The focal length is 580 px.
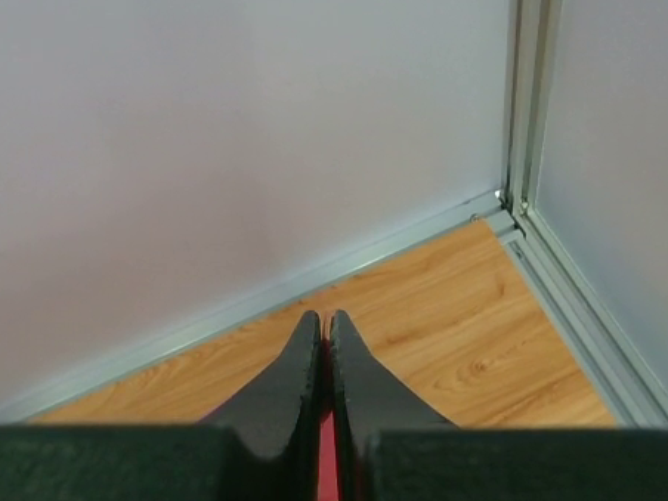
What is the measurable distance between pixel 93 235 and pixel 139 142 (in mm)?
110

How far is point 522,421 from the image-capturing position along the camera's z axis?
0.530 meters

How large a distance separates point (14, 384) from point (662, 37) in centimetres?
68.7

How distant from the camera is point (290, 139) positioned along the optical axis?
49.1 centimetres

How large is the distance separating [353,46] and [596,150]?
9.11 inches

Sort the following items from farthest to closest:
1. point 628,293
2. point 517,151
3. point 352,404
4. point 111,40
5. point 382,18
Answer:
point 517,151
point 628,293
point 382,18
point 111,40
point 352,404

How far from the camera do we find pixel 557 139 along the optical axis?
0.556 m

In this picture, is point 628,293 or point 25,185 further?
point 628,293

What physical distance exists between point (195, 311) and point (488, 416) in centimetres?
32.9

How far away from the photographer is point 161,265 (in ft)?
1.832

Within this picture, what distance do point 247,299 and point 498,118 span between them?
33.1 cm

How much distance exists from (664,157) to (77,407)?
24.39 inches

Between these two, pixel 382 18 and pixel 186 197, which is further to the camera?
pixel 186 197

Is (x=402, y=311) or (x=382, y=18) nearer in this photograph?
(x=382, y=18)

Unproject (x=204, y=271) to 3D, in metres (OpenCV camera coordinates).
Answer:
(-0.133, 0.021, 0.589)

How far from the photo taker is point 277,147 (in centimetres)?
49.1

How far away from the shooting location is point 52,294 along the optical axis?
535mm

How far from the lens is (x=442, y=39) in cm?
46.3

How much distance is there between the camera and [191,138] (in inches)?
17.75

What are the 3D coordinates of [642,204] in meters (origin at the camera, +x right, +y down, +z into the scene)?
(0.252, -0.038, 0.465)

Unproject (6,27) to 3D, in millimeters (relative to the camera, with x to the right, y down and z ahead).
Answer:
(-195, -133, 336)

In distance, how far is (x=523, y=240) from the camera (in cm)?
64.9

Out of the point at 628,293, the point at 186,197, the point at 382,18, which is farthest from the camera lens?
the point at 628,293
